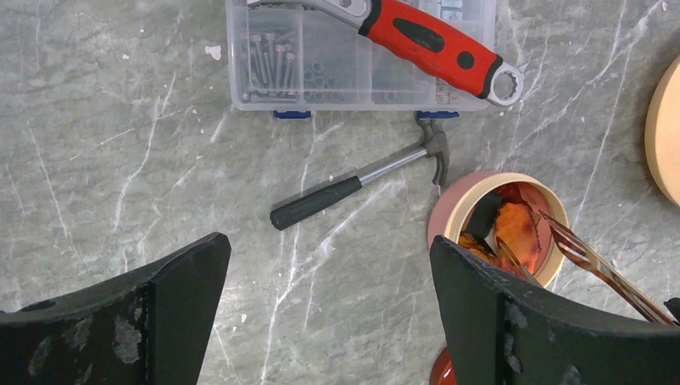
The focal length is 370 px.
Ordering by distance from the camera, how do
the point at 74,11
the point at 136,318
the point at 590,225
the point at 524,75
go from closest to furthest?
the point at 136,318
the point at 74,11
the point at 524,75
the point at 590,225

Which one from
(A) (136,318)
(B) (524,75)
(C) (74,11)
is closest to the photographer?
(A) (136,318)

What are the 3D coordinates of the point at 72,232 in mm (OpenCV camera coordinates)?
(-207, 31, 282)

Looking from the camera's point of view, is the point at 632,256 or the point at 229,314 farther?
the point at 632,256

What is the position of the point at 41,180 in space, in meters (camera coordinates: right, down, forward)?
(-0.223, -0.009, 0.273)

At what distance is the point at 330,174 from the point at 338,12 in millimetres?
127

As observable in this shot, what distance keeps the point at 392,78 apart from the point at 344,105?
1.61 inches

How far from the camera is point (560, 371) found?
0.197ft

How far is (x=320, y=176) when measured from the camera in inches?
12.46

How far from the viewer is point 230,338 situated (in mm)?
321

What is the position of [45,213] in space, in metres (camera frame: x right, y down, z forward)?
(-0.224, 0.016, 0.277)

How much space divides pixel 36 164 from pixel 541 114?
1.420 ft

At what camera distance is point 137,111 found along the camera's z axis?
0.918ft

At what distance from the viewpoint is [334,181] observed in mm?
319

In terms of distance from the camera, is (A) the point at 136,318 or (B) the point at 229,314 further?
(B) the point at 229,314

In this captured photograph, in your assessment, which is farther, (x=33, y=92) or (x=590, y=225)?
(x=590, y=225)

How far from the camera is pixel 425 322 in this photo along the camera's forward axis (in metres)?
0.359

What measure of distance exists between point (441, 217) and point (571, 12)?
0.771ft

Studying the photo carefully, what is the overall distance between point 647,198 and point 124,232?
0.522m

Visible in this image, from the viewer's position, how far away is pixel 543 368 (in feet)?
0.214

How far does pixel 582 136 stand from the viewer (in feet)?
1.202

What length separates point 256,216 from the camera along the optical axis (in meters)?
0.310

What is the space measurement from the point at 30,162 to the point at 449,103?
1.045ft
